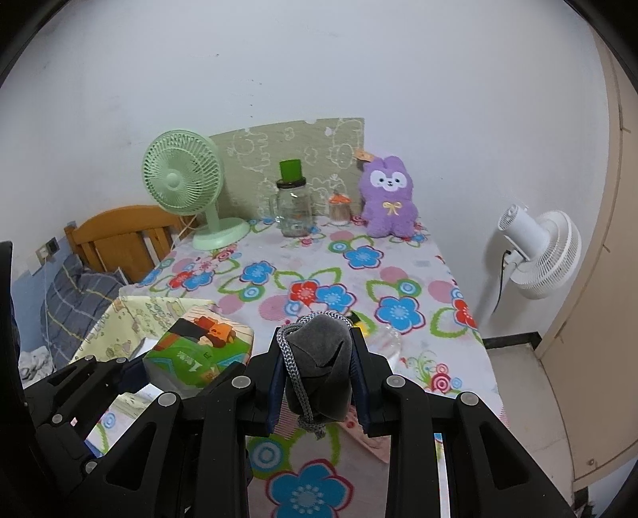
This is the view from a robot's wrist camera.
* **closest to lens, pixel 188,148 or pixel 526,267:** pixel 188,148
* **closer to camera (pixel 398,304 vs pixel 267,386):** pixel 267,386
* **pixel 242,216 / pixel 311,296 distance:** 46 centimetres
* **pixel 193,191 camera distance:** 48 centimetres
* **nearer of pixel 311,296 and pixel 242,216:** pixel 311,296
